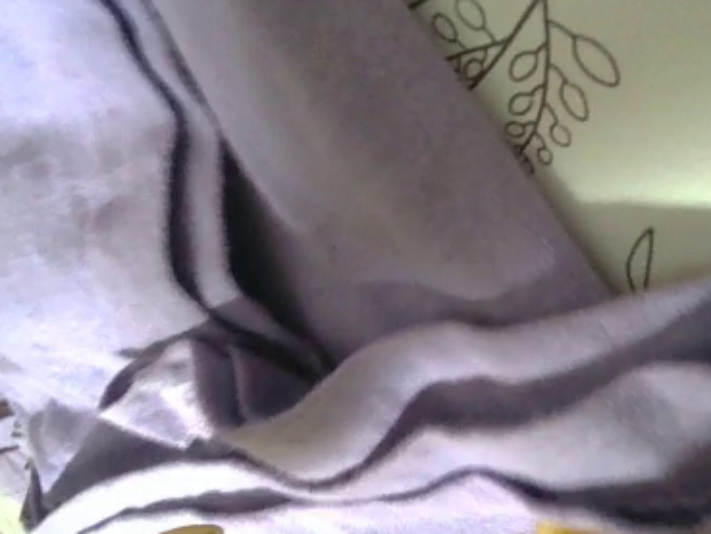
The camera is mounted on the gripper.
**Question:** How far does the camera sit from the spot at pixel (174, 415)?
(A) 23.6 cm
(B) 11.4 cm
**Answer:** (B)

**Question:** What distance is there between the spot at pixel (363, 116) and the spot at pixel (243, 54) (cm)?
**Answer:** 1.4 cm

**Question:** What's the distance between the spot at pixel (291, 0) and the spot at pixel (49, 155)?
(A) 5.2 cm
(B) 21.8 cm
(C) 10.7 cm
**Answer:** (A)

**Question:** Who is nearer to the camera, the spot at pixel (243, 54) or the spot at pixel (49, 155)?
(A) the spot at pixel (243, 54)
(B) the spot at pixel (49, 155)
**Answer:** (A)

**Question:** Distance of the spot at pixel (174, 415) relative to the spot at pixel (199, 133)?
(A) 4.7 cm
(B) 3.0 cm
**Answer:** (A)

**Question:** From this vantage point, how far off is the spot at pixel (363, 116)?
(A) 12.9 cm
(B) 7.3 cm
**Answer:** (B)

